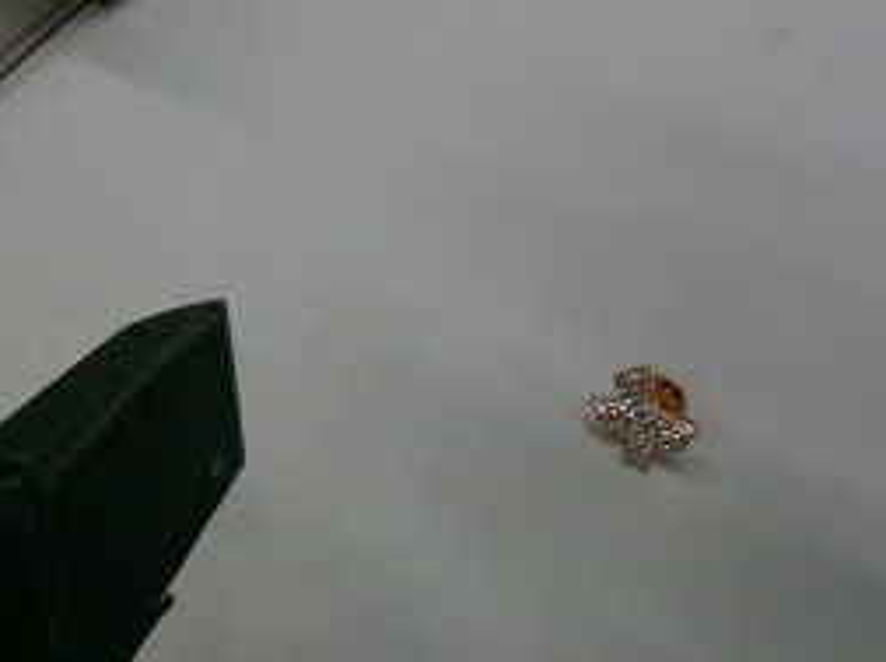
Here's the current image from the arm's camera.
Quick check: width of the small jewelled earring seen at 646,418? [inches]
0.7 inches.

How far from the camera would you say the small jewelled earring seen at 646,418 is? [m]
0.123 metres.

